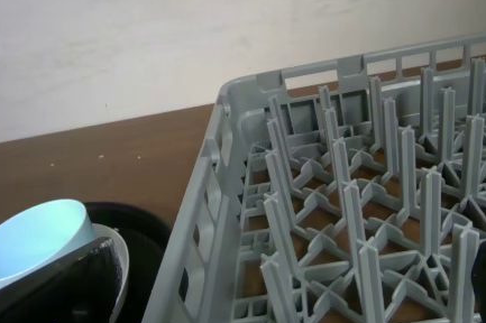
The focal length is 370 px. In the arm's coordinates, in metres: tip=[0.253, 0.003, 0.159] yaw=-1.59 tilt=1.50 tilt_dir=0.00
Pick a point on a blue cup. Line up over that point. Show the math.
Blue cup: pixel (51, 228)
Going straight down, the gripper lands: below the image
Offset right in the image ≈ -0.213 m
Offset up in the image ≈ 0.142 m
Image right, in the arm's axes = (cos(yaw), sin(yaw)) = (cos(-1.59), sin(-1.59)) = (-0.019, -1.000)
Image up, in the arm's axes = (-sin(yaw), cos(yaw)) = (1.000, -0.019)
Move = offset right × image right + offset up × image up = -0.213 × (-0.019, -1.000) + 0.142 × (1.000, -0.019) = (0.146, 0.210) m
Goal = tip + move = (0.253, 0.003) + (0.146, 0.210) = (0.399, 0.213) m
Distance to move = √(0.146² + 0.210²) = 0.256 m
Lined up already (within 0.02 m)? 0.256 ≥ 0.02, so no
